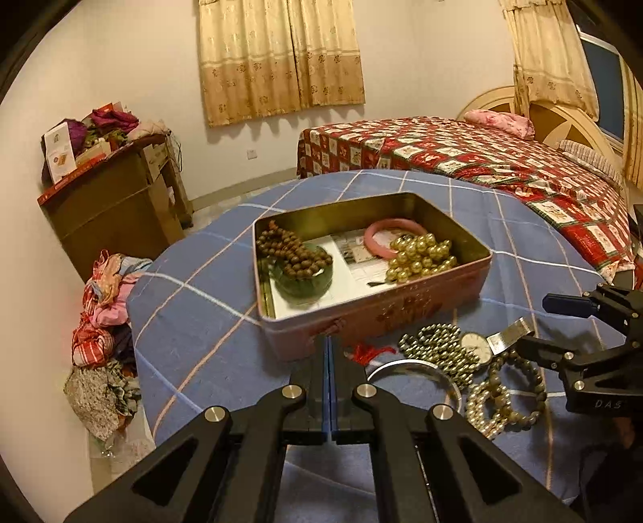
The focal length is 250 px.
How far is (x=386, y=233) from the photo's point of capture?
298mm

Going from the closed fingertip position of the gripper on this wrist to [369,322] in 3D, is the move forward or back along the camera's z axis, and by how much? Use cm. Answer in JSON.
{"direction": "forward", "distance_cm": 4.3}

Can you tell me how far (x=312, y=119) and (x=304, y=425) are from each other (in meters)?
2.486

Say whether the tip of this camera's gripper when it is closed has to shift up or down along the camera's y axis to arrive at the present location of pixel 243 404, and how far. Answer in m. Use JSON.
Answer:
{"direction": "down", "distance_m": 0.052}

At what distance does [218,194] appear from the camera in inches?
80.45

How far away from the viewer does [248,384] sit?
16.0cm

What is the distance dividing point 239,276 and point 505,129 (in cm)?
216.1

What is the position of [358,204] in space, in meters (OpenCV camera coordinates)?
(0.040, -0.086, 0.281)

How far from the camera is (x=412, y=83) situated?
207.1 centimetres

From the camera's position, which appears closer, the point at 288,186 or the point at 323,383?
the point at 323,383

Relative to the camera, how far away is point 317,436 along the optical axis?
6.3 cm

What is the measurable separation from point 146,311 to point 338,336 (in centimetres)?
20.7

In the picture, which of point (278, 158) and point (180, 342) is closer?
point (180, 342)

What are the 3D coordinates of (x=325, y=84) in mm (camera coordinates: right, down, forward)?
(12, -1744, 1747)

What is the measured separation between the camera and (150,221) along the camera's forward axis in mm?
888

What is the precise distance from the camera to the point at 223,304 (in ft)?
0.729

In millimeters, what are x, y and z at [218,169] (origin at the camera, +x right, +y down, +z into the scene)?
(-953, -966, 1931)

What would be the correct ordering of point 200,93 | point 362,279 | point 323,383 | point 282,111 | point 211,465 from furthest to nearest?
point 282,111 > point 200,93 > point 362,279 > point 323,383 > point 211,465

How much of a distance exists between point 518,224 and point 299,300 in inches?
13.40

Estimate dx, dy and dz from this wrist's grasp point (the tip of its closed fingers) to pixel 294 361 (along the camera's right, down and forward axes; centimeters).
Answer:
(-2.2, 2.8, 4.7)

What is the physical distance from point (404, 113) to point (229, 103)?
1.932 meters

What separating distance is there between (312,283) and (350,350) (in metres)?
0.067

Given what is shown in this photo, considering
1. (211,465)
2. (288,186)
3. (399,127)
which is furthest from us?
(399,127)

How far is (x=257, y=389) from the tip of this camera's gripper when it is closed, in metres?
0.070

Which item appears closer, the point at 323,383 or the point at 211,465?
the point at 211,465

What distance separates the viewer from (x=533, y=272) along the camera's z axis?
0.216m

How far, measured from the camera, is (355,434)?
2.46 inches
